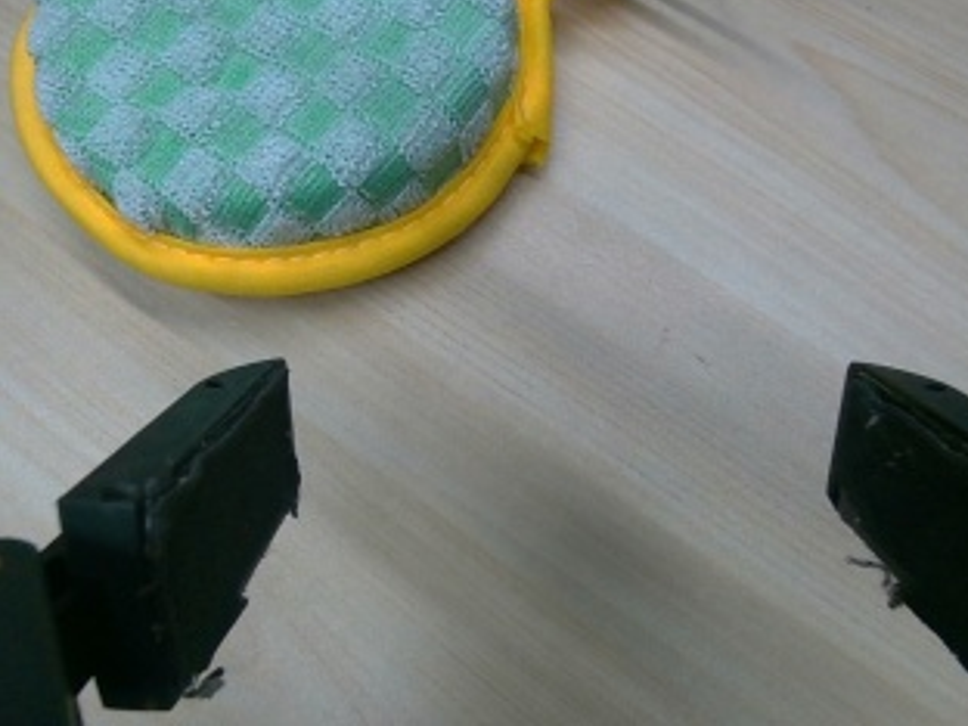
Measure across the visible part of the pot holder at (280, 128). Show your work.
True span ≈ 11.8 cm
Edge pixels: (23, 138), (547, 138)
Span in pixels = 547 - 23 = 524 px
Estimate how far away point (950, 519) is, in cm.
7.3
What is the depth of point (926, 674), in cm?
14.1
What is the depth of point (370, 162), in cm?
13.6
